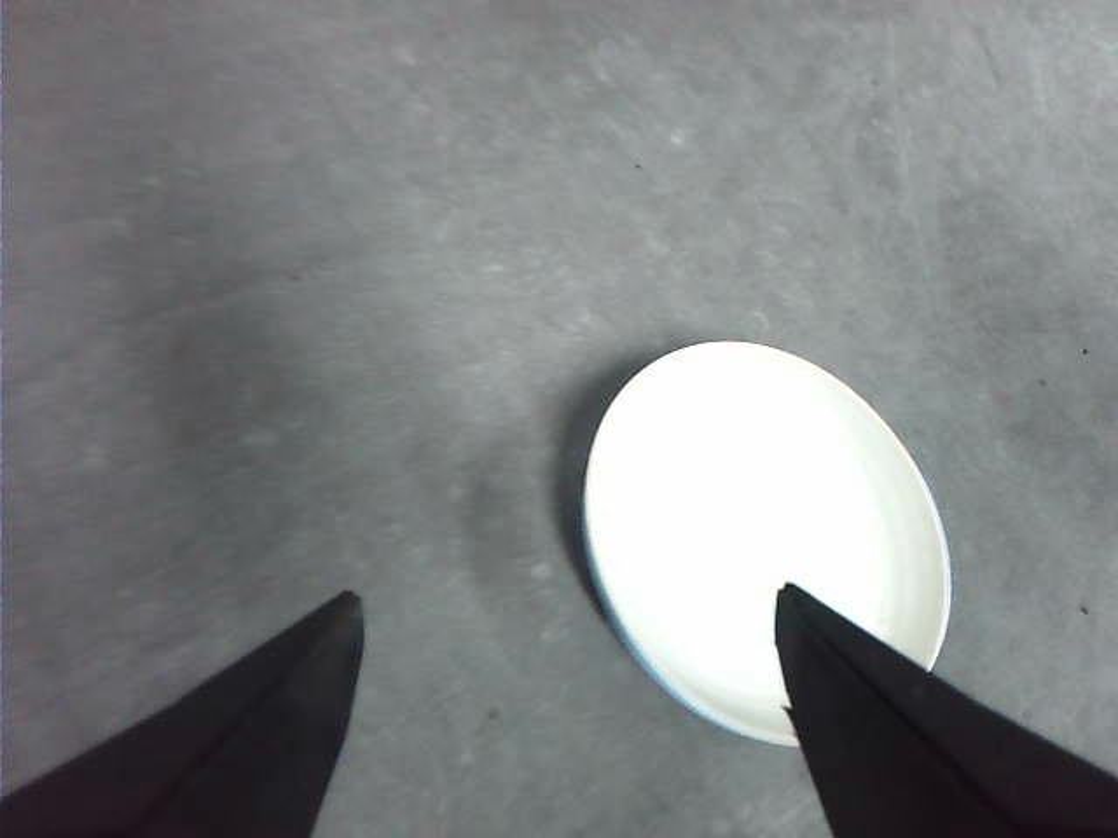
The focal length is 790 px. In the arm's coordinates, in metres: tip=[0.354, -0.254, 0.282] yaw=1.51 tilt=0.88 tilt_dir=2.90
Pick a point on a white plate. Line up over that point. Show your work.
White plate: at (759, 526)
Where the gripper would land: (446, 769)
Offset right in the image: about 0.155 m
Offset up in the image: about 0.121 m
Image right, in the arm's axes = (cos(yaw), sin(yaw)) = (cos(1.51), sin(1.51)) = (0.061, 0.998)
Image up, in the arm's axes = (-sin(yaw), cos(yaw)) = (-0.998, 0.061)
Move = offset right * image right + offset up * image up = 0.155 * (0.061, 0.998) + 0.121 * (-0.998, 0.061) = (-0.111, 0.162) m
Goal = tip + move = (0.354, -0.254) + (-0.111, 0.162) = (0.243, -0.092) m
Length of the move = sqrt((-0.111)^2 + 0.162^2) = 0.196 m
Lined up before the move (within 0.02 m)? 0.196 >= 0.02, so no
